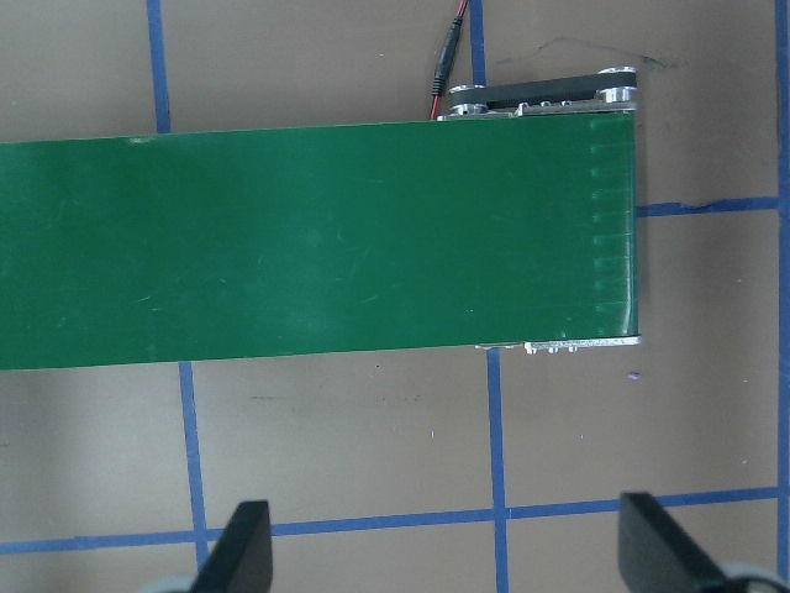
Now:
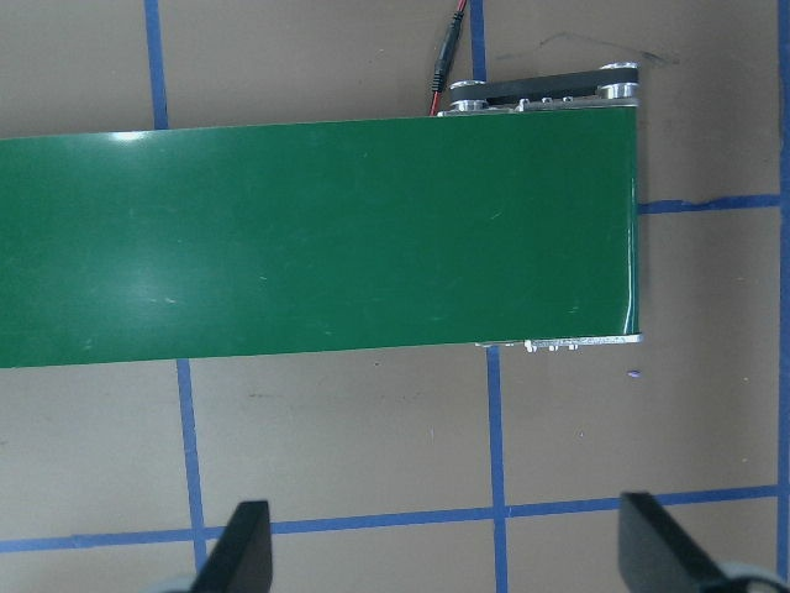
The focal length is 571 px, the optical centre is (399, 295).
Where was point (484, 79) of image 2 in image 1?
[484, 83]
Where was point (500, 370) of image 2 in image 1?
[500, 372]
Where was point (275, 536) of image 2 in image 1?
[277, 538]
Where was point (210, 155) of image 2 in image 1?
[212, 159]
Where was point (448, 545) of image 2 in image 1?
[449, 547]
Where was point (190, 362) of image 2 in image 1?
[192, 365]
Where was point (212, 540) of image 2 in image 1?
[214, 541]
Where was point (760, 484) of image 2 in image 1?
[760, 486]
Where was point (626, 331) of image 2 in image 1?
[625, 333]
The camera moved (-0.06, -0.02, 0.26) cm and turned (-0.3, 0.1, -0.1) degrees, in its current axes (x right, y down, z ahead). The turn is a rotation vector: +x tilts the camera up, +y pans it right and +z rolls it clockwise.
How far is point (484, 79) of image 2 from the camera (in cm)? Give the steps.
Same point in image 1: (484, 83)
Lens distortion: small
With the camera's turn undone = (484, 83) rotated by (0.3, -0.1, 0.1) degrees = (484, 80)
Disparity in y = 80 - 79 = 1 px, too small to triangulate
Depth by eye ≈ 43.4 cm
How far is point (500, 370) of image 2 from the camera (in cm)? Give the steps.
Same point in image 1: (500, 372)
Lens distortion: small
With the camera's turn undone = (500, 372) rotated by (0.3, -0.1, 0.1) degrees = (499, 369)
Disparity in x = 499 - 500 = -1 px, too small to triangulate
Depth by eye ≈ 45.9 cm
